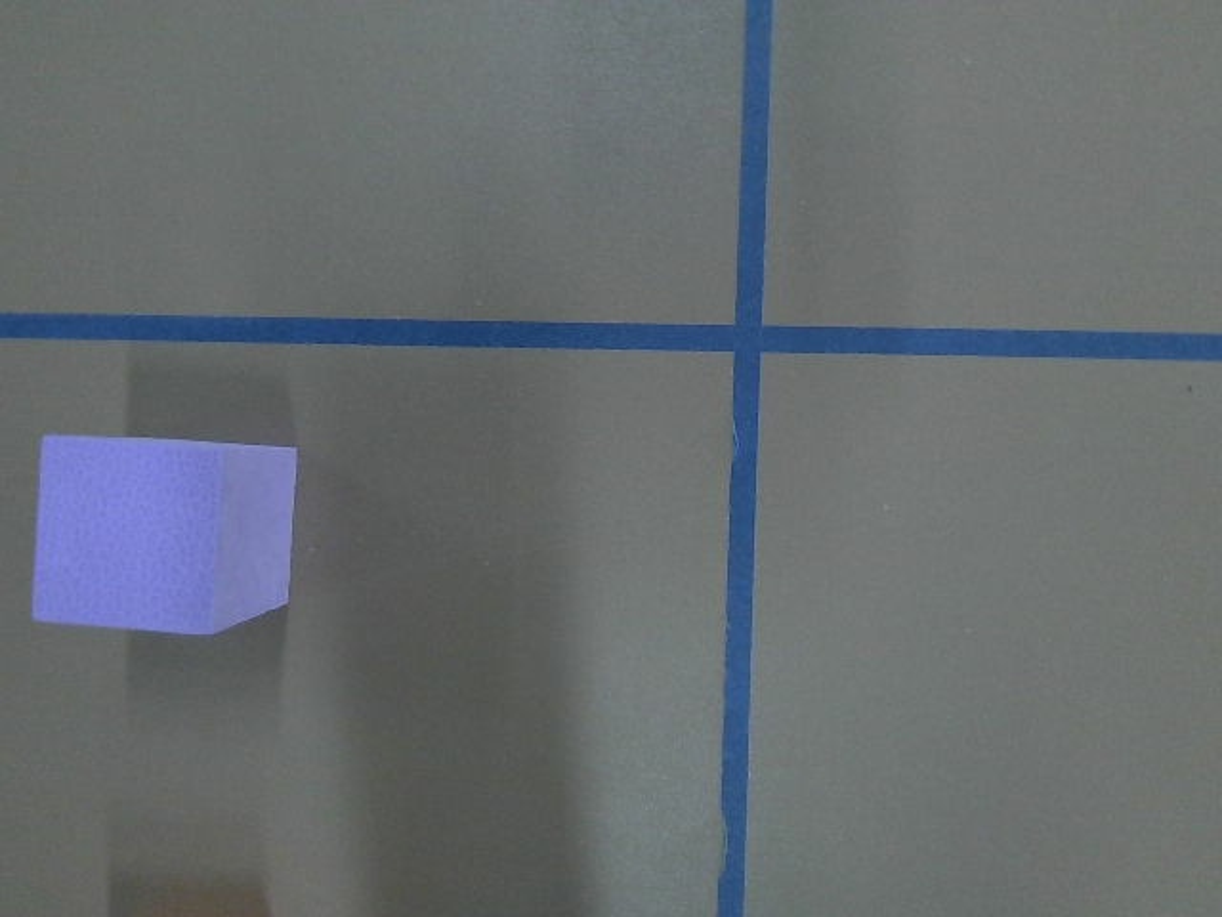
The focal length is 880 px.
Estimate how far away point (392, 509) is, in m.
0.341
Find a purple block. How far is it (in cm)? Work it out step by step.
Pixel: (163, 533)
Edges: (158, 630), (170, 439)
Span in pixels = sqrt((170 - 158)^2 + (630 - 439)^2) = 191 px
Real span ≈ 6.1 cm
Distance from the camera = focal length * real span / span in pixels = 880 * 6.1 / 191 = 28.1 cm
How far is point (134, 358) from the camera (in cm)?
34.3
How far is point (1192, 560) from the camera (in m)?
0.329
